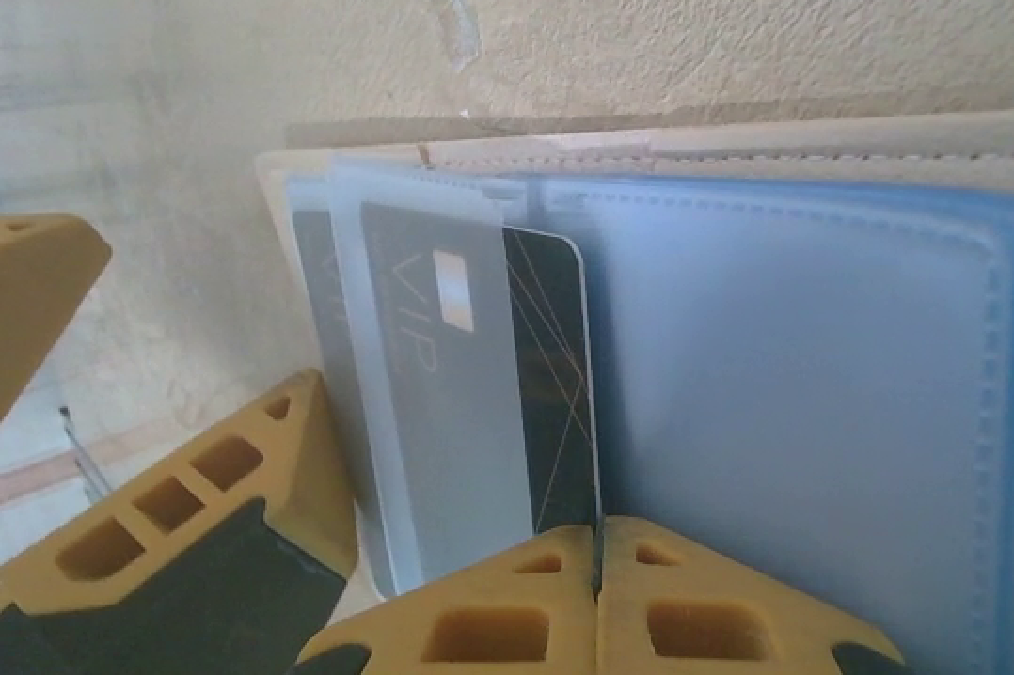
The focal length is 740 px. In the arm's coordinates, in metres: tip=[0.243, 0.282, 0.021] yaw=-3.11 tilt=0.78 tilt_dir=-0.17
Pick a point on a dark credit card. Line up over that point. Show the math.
Dark credit card: at (550, 390)
Spot straight below the gripper: (661, 518)
Error right in the image ≈ -0.009 m
Error up in the image ≈ 0.020 m
Image right, in the arm's axes = (cos(yaw), sin(yaw)) = (cos(-3.11), sin(-3.11)) = (-1.000, -0.032)
Image up, in the arm's axes = (-sin(yaw), cos(yaw)) = (0.032, -1.000)
Move = error right × image right + error up × image up = -0.009 × (-1.000, -0.032) + 0.020 × (0.032, -1.000) = (0.010, -0.020) m
Goal = tip + move = (0.243, 0.282) + (0.010, -0.020) = (0.253, 0.262) m
Length of the move = √(0.010² + (-0.020)²) = 0.022 m
Lined up before the move (within 0.02 m)? 0.022 ≥ 0.02, so no
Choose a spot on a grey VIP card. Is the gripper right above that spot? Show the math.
Grey VIP card: at (443, 390)
Spot straight below the gripper: (661, 518)
Error right in the image ≈ -0.035 m
Error up in the image ≈ 0.011 m
Image right, in the arm's axes = (cos(yaw), sin(yaw)) = (cos(-3.11), sin(-3.11)) = (-1.000, -0.032)
Image up, in the arm's axes = (-sin(yaw), cos(yaw)) = (0.032, -1.000)
Move = error right × image right + error up × image up = -0.035 × (-1.000, -0.032) + 0.011 × (0.032, -1.000) = (0.035, -0.010) m
Goal = tip + move = (0.243, 0.282) + (0.035, -0.010) = (0.278, 0.272) m
Length of the move = √(0.035² + (-0.010)²) = 0.036 m
Lined up (within 0.02 m)? 0.036 ≥ 0.02, so no
